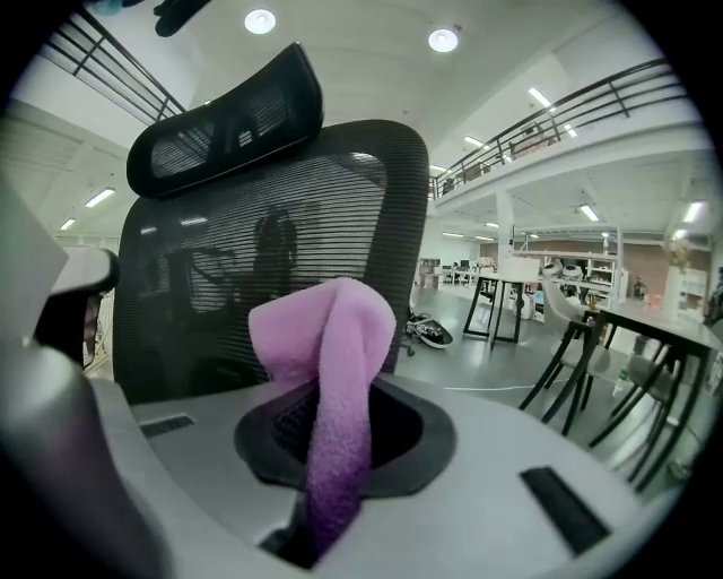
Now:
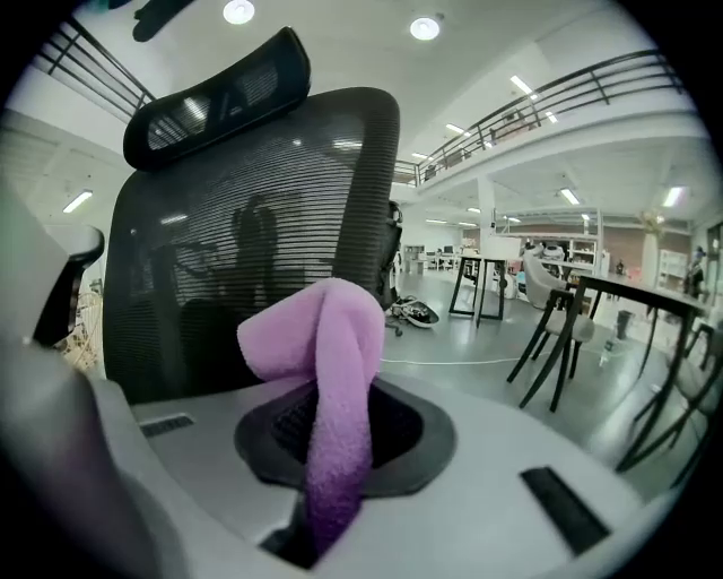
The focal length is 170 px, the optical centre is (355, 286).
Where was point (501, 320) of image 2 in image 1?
[516, 343]
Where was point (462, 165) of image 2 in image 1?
[481, 180]
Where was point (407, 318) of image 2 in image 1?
[420, 337]
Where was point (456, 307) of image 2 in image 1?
[471, 326]
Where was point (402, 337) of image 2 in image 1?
[414, 357]
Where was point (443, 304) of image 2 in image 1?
[457, 323]
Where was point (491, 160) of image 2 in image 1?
[511, 175]
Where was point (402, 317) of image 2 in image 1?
[415, 335]
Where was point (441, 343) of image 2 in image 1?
[453, 365]
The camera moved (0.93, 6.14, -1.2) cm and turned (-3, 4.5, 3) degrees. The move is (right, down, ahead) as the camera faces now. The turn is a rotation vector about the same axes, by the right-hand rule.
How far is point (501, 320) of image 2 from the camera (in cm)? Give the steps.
Same point in image 1: (516, 343)
Lens distortion: too large to triangulate
Estimated depth ~ 164.3 cm
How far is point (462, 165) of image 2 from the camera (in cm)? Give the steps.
Same point in image 1: (481, 180)
Lens distortion: too large to triangulate
Estimated depth ~ 297.6 cm
